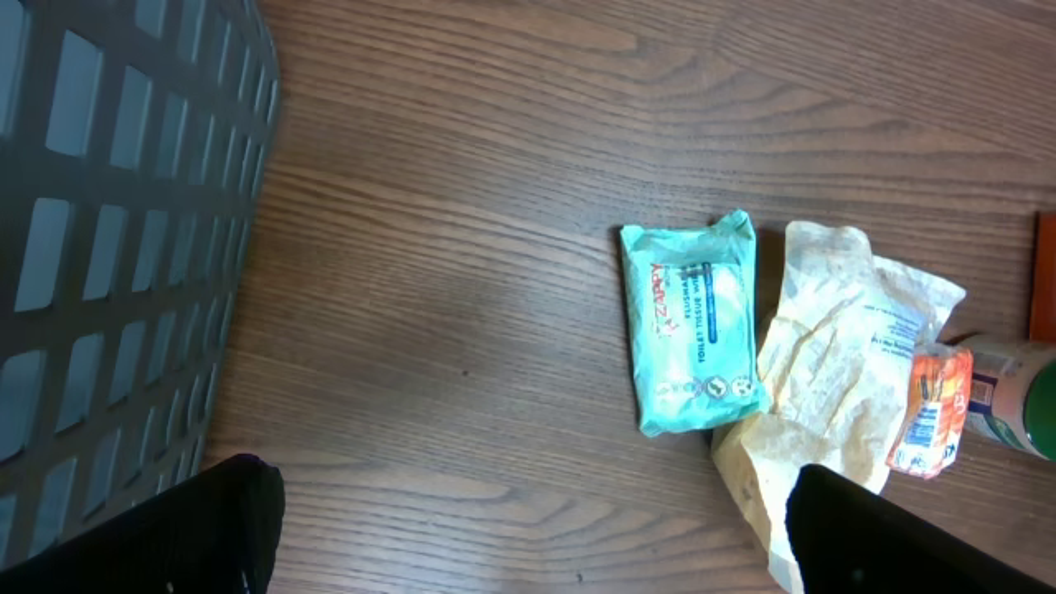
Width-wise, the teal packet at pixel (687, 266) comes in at 0.069 m.
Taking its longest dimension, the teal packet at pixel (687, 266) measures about 0.119 m.
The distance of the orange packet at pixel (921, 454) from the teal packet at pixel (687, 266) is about 0.179 m.
